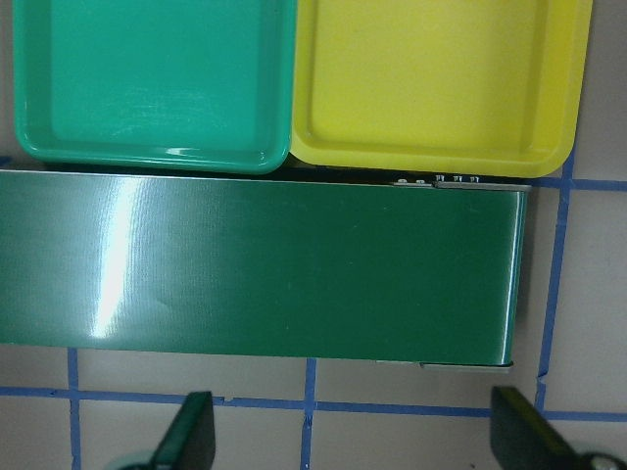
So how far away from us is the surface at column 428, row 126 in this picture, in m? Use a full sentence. Relative to the camera, the surface at column 428, row 126 sits at a depth of 0.43m.
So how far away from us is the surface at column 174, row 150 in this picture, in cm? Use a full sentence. In this image, the depth of the surface at column 174, row 150 is roughly 43cm.
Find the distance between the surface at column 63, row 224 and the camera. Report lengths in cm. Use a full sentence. The z-distance from the camera to the surface at column 63, row 224 is 38cm.
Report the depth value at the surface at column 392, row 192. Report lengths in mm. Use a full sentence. The distance between the lens and the surface at column 392, row 192 is 374mm.
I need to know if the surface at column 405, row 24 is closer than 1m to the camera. Yep
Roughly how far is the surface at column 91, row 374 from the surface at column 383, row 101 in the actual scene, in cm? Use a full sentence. The distance of the surface at column 91, row 374 from the surface at column 383, row 101 is about 40cm.
